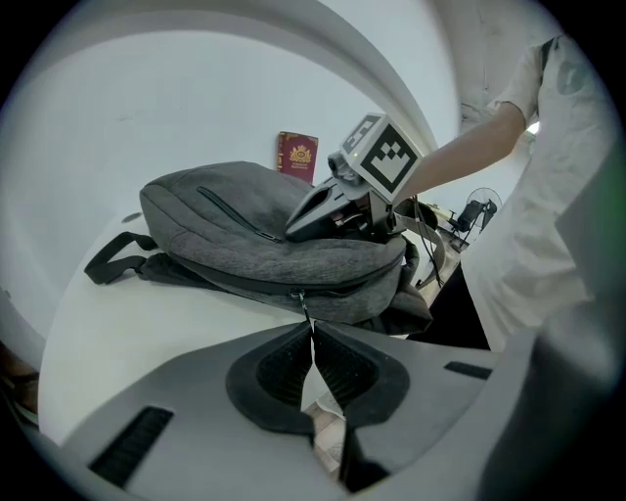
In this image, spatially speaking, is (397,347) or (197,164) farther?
(197,164)

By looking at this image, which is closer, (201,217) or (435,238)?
(201,217)

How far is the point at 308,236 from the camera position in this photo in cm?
19.9

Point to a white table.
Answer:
(138, 324)

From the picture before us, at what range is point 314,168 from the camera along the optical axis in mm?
604

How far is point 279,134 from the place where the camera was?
1.570 feet

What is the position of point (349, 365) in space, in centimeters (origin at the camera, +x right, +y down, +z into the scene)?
(2.0, 6.1, 6.5)

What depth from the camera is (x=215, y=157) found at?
1.306ft

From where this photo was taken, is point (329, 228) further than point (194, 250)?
Yes

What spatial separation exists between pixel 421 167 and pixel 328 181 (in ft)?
0.423

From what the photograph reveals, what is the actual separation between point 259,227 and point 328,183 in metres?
0.122

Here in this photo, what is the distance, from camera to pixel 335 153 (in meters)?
0.180

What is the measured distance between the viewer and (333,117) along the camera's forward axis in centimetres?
56.0

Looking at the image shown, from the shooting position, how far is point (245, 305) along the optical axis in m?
0.158

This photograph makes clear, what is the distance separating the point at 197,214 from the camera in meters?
0.172

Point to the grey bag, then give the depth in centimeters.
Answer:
(245,210), 21.1 centimeters

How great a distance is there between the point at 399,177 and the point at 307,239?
135 mm

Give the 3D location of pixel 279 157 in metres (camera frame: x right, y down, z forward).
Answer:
(-0.129, -0.366, 0.517)

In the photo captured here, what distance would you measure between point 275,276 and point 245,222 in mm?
127
